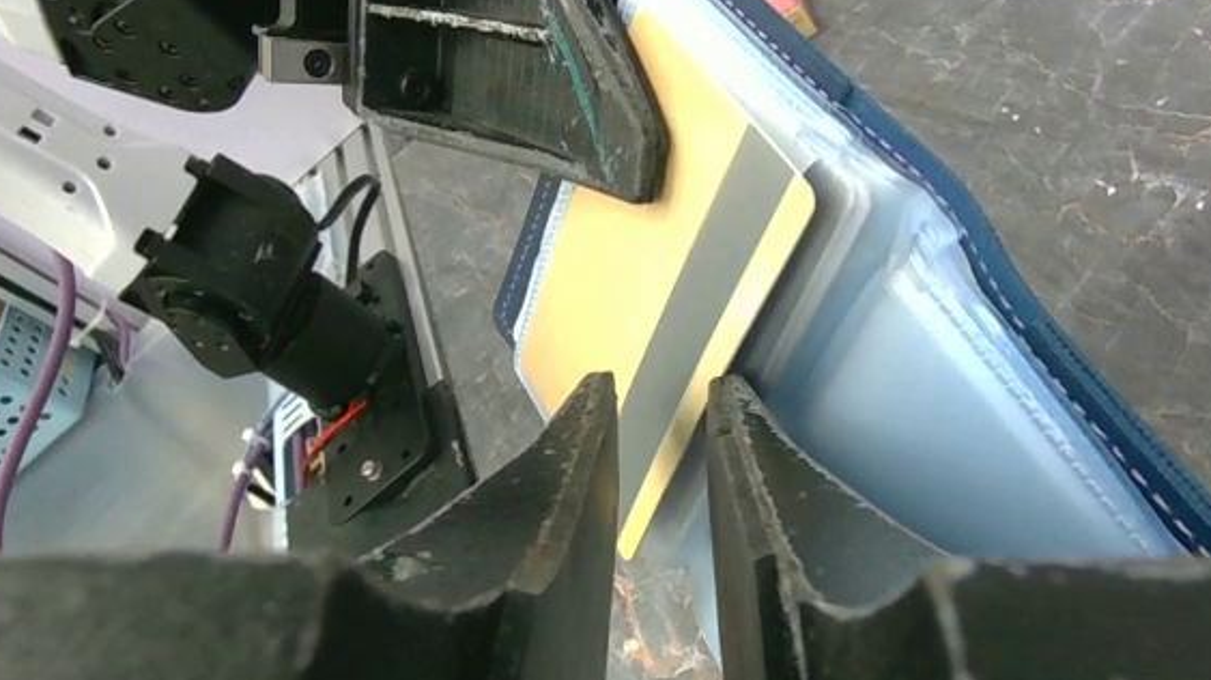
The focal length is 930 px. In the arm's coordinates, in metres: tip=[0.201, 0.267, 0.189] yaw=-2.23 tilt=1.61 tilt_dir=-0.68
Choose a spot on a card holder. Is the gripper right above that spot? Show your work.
Card holder: at (1121, 502)
Spot straight below the gripper: (668, 396)
Gap right in the picture ≈ 0.060 m
Gap up in the picture ≈ -0.040 m
Picture right, in the arm's axes = (cos(yaw), sin(yaw)) = (cos(-2.23), sin(-2.23)) = (-0.612, -0.790)
Picture up, in the arm's axes = (-sin(yaw), cos(yaw)) = (0.790, -0.612)
Move = gap right × picture right + gap up × picture up = 0.060 × (-0.612, -0.790) + (-0.040) × (0.790, -0.612) = (-0.068, -0.023) m
New position = tip + move = (0.201, 0.267) + (-0.068, -0.023) = (0.133, 0.244) m
Length of the move = √((-0.068)² + (-0.023)²) = 0.072 m
Lined up (within 0.02 m)? 0.072 ≥ 0.02, so no
